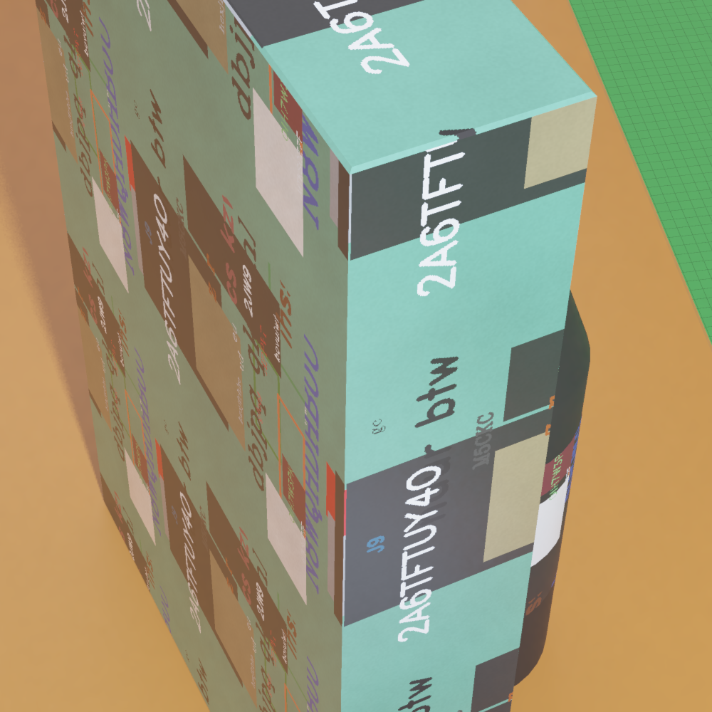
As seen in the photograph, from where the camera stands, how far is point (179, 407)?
49.8 centimetres

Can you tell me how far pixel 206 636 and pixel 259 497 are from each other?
0.429ft

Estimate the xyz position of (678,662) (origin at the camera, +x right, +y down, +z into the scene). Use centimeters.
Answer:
(10.7, 10.2, 61.7)

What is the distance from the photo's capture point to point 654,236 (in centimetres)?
75.7

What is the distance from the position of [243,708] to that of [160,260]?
0.155m

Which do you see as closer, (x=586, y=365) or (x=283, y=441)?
(x=283, y=441)

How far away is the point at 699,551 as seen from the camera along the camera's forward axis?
64.9 centimetres

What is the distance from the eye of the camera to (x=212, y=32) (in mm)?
363

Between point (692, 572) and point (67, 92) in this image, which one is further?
point (692, 572)

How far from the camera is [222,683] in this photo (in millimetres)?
566

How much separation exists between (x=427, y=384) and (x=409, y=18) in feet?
0.238

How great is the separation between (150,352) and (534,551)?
5.26 inches

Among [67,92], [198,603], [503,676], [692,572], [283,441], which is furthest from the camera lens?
[692,572]

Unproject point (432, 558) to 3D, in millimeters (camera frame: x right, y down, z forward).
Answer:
(17, 45, 415)

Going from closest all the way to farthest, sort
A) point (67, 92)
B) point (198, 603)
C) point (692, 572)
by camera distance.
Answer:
1. point (67, 92)
2. point (198, 603)
3. point (692, 572)

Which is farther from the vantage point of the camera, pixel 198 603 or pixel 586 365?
pixel 198 603

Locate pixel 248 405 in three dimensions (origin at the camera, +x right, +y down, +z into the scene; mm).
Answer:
(-25, 12, 430)

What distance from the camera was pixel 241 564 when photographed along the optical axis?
0.491 meters

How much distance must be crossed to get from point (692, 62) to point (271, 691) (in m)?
1.770

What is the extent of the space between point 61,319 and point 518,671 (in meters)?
0.235

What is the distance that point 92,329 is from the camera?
57.4cm

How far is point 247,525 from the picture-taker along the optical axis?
1.540 feet

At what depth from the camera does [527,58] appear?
1.111 feet
